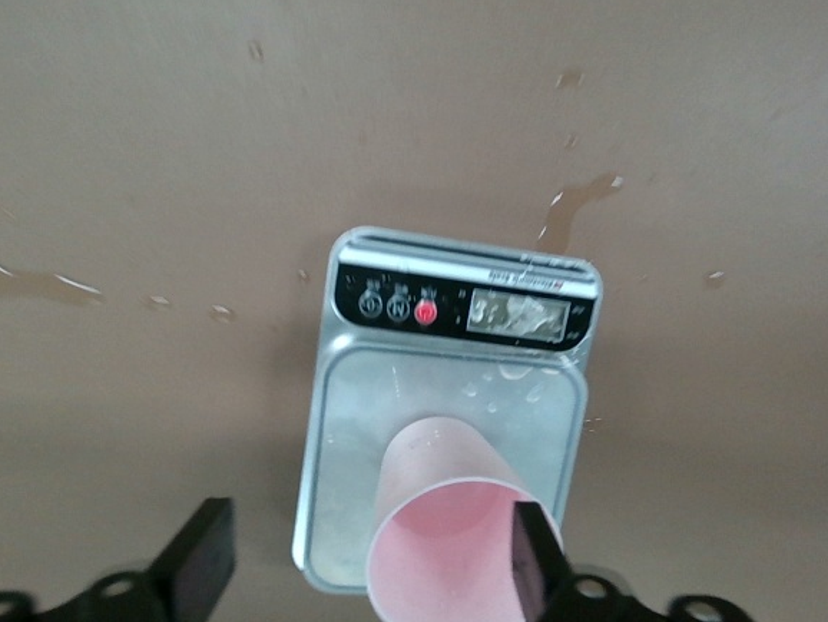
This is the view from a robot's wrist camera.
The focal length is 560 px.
[INFO] fingertip distance (the silver scale located at x=472, y=333): 13.3 centimetres
[INFO] the cup located at x=440, y=586 lateral offset from the gripper axis: right by 2.4 centimetres
[INFO] sensor-to-cup located at x=440, y=586 distance: 23.4 centimetres
